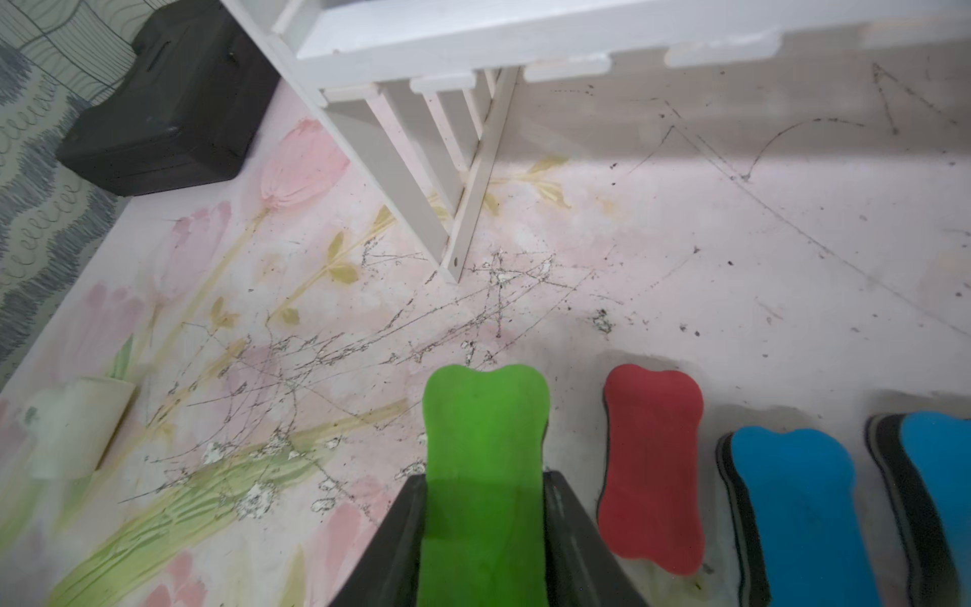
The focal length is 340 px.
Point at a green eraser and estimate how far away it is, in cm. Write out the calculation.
Location: (486, 415)
Endpoints: (427, 485), (542, 486)
Size in pixels = √((542 − 427)² + (486 − 485)²) = 115 px
Actual size ≈ 2.9 cm
Depth = focal length × actual size / size in pixels = 340 × 2.9 / 115 = 8.6 cm
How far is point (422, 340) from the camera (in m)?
0.215
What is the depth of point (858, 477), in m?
0.133
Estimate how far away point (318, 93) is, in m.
0.105
